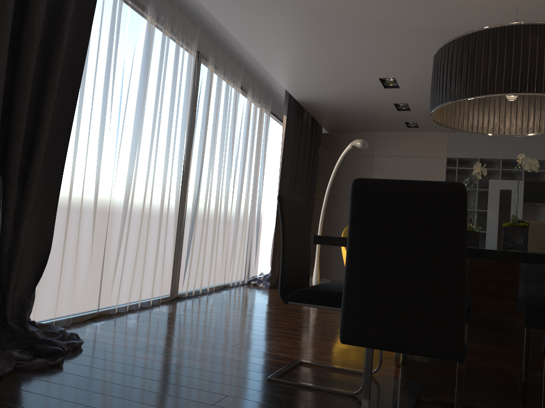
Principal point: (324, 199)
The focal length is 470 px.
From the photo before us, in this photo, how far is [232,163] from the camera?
5612 millimetres

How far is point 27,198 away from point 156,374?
1.20 meters

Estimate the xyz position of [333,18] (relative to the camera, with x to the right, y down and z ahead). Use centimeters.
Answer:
(8, -146, 379)

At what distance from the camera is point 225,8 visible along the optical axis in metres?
3.76

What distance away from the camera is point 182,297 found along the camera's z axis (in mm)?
4733

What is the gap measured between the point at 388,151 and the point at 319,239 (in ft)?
18.9

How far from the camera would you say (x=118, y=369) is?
2.37 meters

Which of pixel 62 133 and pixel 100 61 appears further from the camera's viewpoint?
pixel 100 61

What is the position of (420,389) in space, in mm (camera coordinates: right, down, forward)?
(470, 931, 2292)

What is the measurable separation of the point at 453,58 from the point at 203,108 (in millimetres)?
3220

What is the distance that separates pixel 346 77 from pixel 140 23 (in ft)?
7.31

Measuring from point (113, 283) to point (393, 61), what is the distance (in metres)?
3.21

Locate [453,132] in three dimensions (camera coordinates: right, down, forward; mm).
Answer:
(2020, -1054, 7317)

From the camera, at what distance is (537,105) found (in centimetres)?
211

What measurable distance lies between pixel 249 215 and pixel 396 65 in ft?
9.17

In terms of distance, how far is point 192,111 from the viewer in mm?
4574

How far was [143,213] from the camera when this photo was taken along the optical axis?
12.9ft

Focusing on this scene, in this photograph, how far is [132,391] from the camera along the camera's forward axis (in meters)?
2.08

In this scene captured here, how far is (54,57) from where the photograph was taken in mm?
2661

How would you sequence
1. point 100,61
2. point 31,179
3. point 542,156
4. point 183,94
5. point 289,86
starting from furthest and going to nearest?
point 542,156, point 289,86, point 183,94, point 100,61, point 31,179

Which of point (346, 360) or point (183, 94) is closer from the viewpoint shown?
point (346, 360)

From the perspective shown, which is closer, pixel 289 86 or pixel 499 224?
pixel 499 224

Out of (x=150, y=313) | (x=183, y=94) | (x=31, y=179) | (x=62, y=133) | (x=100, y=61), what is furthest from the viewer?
(x=183, y=94)
